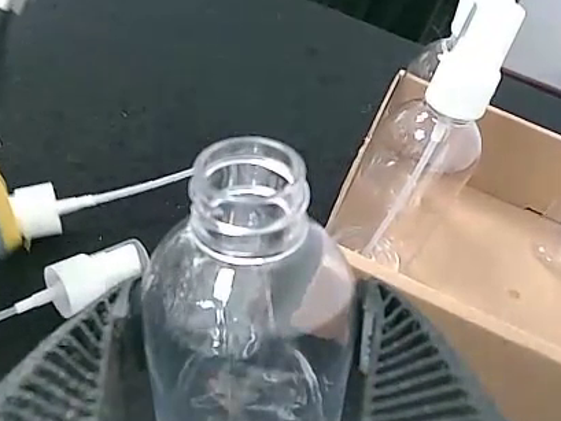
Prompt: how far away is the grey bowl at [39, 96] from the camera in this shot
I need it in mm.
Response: Grey bowl not found.

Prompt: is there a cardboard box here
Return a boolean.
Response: True

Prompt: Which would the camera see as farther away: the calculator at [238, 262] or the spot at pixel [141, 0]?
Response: Not in the image.

